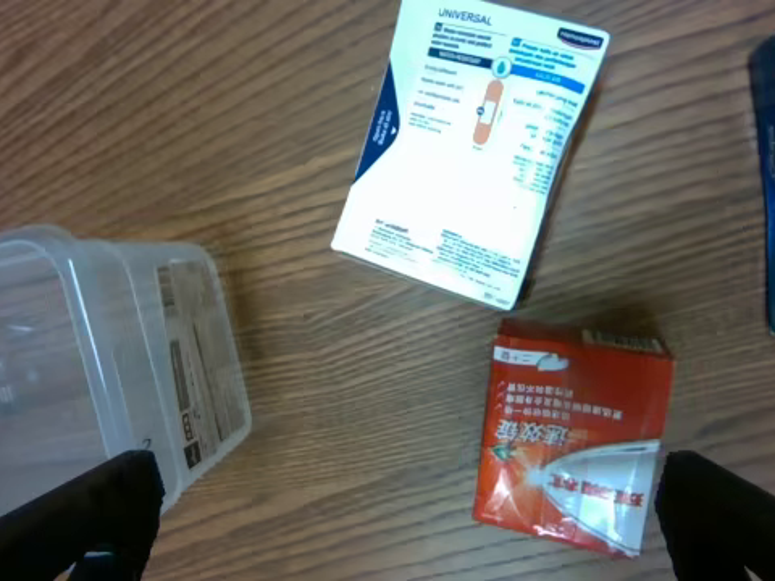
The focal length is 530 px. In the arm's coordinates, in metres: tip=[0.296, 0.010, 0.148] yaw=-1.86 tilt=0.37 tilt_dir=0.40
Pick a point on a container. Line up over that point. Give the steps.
Container: at (92, 349)
Going straight down, the gripper lands at: (485, 315)
Offset right in the picture ≈ -0.116 m
Offset up in the picture ≈ 0.003 m
Picture right, in the arm's axes = (cos(yaw), sin(yaw)) = (cos(-1.86), sin(-1.86)) = (-0.285, -0.958)
Picture up, in the arm's axes = (-sin(yaw), cos(yaw)) = (0.958, -0.285)
Move = offset right × picture right + offset up × picture up = -0.116 × (-0.285, -0.958) + 0.003 × (0.958, -0.285) = (0.036, 0.110) m
New position = tip + move = (0.296, 0.010) + (0.036, 0.110) = (0.332, 0.120) m
Distance to move = √(0.036² + 0.110²) = 0.116 m
Lined up before moving (within 0.02 m)? 0.116 ≥ 0.02, so no
